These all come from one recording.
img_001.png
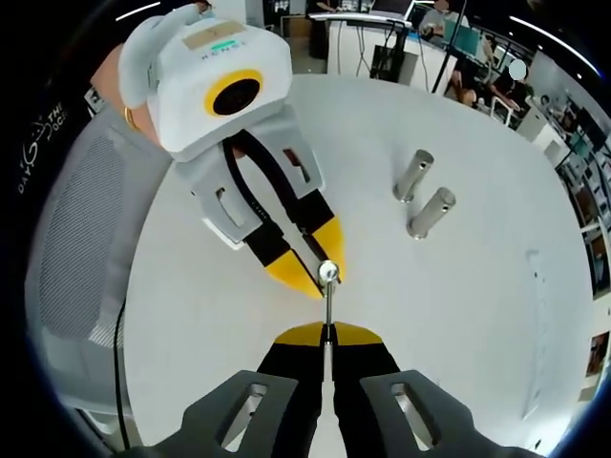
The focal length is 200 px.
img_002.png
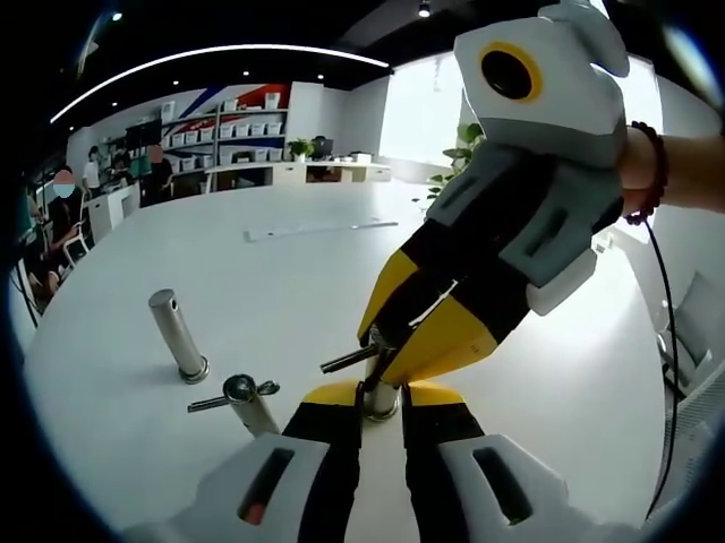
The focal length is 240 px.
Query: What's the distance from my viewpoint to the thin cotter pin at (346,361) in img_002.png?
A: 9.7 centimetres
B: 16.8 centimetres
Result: A
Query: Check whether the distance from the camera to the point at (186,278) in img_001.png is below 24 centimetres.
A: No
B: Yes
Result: B
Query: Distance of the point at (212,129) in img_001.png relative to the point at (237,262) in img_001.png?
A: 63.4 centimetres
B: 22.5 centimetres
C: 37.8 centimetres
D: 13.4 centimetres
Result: D
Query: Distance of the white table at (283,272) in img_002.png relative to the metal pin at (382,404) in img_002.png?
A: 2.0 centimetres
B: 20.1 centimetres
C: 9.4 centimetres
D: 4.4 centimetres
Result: B
